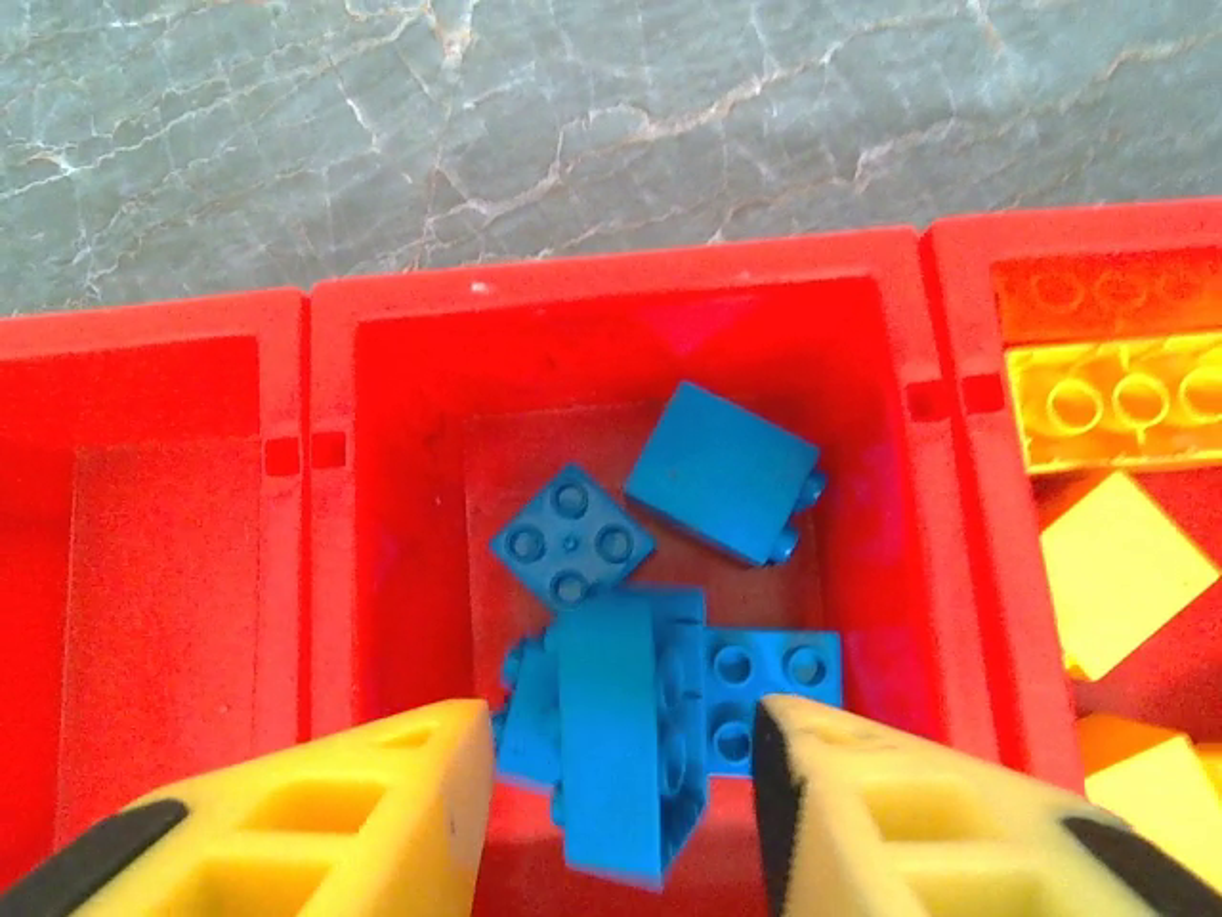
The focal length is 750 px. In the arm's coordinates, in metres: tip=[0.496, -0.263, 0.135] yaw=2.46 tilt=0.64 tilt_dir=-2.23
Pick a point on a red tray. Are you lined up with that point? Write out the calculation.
Red tray: at (308, 478)
Where the gripper would land if lowered straight down: (620, 697)
Error right in the image ≈ -0.058 m
Error up in the image ≈ 0.041 m
Image right, in the arm's axes = (cos(yaw), sin(yaw)) = (cos(2.46), sin(2.46)) = (-0.777, 0.630)
Image up, in the arm's axes = (-sin(yaw), cos(yaw)) = (-0.630, -0.777)
Move = error right × image right + error up × image up = -0.058 × (-0.777, 0.630) + 0.041 × (-0.630, -0.777) = (0.019, -0.068) m
Goal = tip + move = (0.496, -0.263) + (0.019, -0.068) = (0.515, -0.331) m
Distance to move = √(0.019² + (-0.068)²) = 0.071 m
Lined up (within 0.02 m)? 0.071 ≥ 0.02, so no
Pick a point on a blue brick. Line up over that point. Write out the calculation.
Blue brick: at (621, 738)
Where the gripper would land if lowered straight down: (620, 697)
Error right in the image ≈ 0.001 m
Error up in the image ≈ -0.007 m
Image right, in the arm's axes = (cos(yaw), sin(yaw)) = (cos(2.46), sin(2.46)) = (-0.777, 0.630)
Image up, in the arm's axes = (-sin(yaw), cos(yaw)) = (-0.630, -0.777)
Move = error right × image right + error up × image up = 0.001 × (-0.777, 0.630) + (-0.007) × (-0.630, -0.777) = (0.004, 0.006) m
Goal = tip + move = (0.496, -0.263) + (0.004, 0.006) = (0.500, -0.257) m
Distance to move = √(0.004² + 0.006²) = 0.007 m
Lined up before moving (within 0.02 m)? 0.007 < 0.02, so yes
